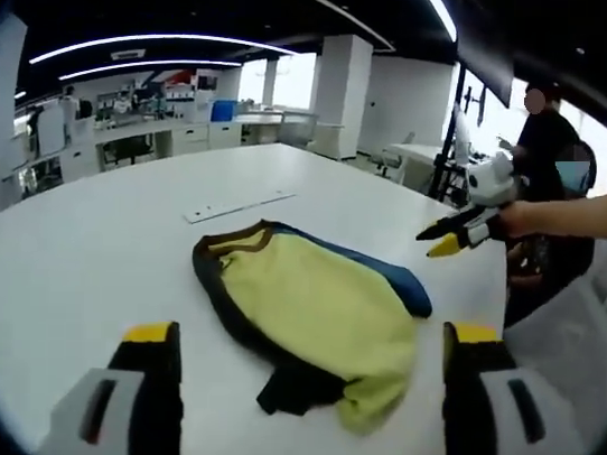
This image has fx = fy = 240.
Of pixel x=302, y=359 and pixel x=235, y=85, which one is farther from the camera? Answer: pixel x=235, y=85
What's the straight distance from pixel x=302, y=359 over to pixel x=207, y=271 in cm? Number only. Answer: 18
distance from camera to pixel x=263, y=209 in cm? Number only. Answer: 55
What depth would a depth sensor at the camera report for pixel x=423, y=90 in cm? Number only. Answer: 394
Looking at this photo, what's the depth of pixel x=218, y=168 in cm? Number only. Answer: 78
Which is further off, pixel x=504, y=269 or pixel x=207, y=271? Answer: pixel x=504, y=269
